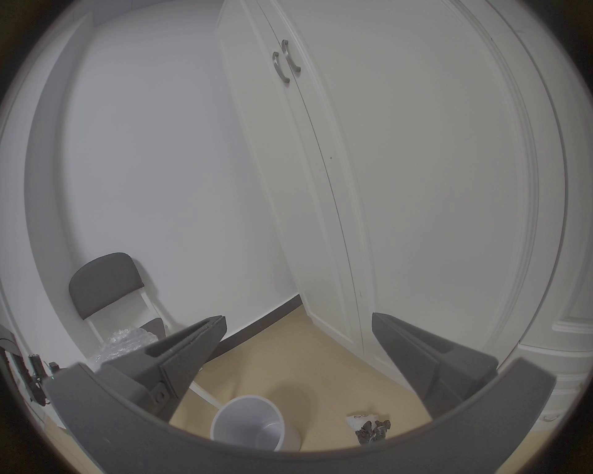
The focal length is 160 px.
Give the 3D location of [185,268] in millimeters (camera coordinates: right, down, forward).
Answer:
(-550, 150, 692)

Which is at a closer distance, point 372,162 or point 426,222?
point 426,222

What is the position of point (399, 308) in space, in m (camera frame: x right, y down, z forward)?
(0.235, 0.162, 0.308)

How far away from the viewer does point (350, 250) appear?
0.374 meters

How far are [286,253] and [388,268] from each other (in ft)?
1.587

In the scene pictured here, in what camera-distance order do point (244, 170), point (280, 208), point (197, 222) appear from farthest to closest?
point (244, 170)
point (197, 222)
point (280, 208)

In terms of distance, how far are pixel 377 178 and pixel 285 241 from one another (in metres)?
0.476

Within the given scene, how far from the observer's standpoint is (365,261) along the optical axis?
345mm

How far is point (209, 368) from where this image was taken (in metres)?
0.697

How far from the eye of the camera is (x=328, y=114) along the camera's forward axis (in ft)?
0.847

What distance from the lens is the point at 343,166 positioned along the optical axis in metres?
0.291

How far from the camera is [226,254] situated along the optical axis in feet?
2.621

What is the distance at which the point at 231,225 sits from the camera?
0.804 m

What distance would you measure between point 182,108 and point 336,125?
892 mm

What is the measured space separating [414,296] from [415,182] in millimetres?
219

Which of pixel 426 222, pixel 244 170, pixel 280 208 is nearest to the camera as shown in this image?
pixel 426 222

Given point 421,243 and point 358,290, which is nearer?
point 421,243

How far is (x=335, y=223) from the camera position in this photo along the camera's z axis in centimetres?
37.8

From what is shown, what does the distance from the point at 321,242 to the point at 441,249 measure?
305 millimetres

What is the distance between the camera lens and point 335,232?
39.2 cm

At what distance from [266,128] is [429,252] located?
1.771 ft

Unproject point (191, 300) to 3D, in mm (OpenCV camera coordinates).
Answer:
(-545, 327, 711)
